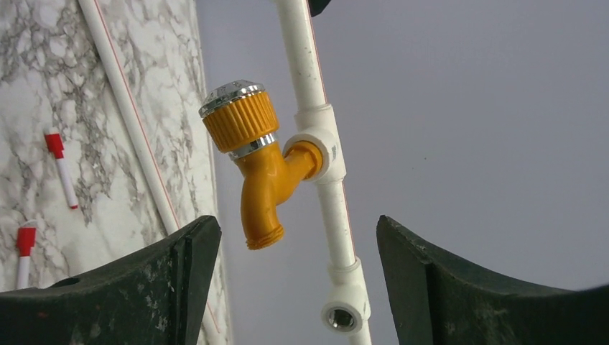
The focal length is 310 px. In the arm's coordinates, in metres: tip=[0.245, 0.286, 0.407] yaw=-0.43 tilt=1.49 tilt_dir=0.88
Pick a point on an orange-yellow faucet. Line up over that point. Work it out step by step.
Orange-yellow faucet: at (238, 111)
Where the gripper would land: (257, 217)
Gap right in the image: about -0.021 m
Gap up in the image: about 0.051 m
Image right, in the arm's axes = (cos(yaw), sin(yaw)) = (cos(-0.43), sin(-0.43)) = (0.909, -0.417)
Image up, in the arm's axes = (-sin(yaw), cos(yaw)) = (0.417, 0.909)
Move = gap right * image right + gap up * image up = -0.021 * (0.909, -0.417) + 0.051 * (0.417, 0.909) = (0.002, 0.055) m
Goal = tip + move = (0.245, 0.286) + (0.002, 0.055) = (0.247, 0.341) m
Length of the move = sqrt(0.002^2 + 0.055^2) = 0.055 m
Lined up to begin with (within 0.02 m)? 0.055 >= 0.02, so no
